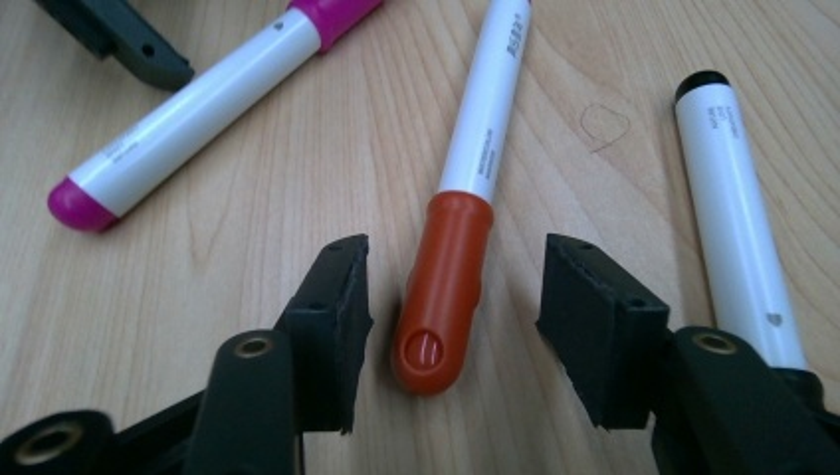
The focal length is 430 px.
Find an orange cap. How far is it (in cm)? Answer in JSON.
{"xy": [444, 282], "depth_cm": 9.6}
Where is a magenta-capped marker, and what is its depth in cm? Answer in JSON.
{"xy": [123, 173], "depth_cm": 11.1}
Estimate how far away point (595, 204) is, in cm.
12.2
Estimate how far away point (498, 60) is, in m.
0.128
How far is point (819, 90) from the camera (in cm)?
14.1
